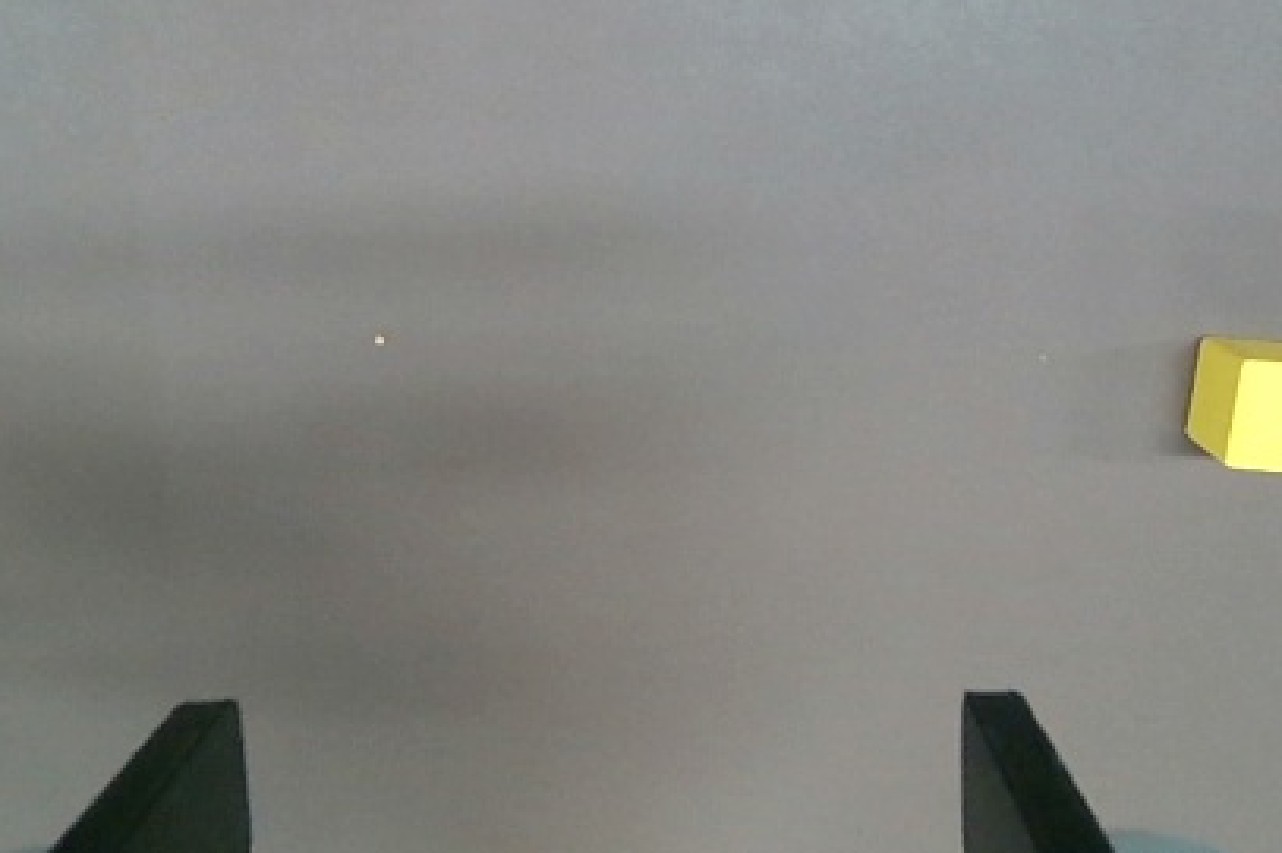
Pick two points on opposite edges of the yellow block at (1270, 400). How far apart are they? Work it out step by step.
Actual size ≈ 5.5 cm
Edge pixels: (1261, 469), (1279, 344)
Size in pixels = √((1279 - 1261)² + (469 - 344)²) = 126 px
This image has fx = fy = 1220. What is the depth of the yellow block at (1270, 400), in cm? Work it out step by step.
Depth = focal length × actual size / size in pixels = 1220 × 5.5 / 126 = 53.3 cm
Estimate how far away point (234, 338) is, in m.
0.582
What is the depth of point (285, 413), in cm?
58.8
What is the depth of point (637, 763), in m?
0.614
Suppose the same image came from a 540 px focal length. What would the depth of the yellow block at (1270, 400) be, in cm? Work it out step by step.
Depth = focal length × actual size / size in pixels = 540 × 5.5 / 126 = 23.6 cm
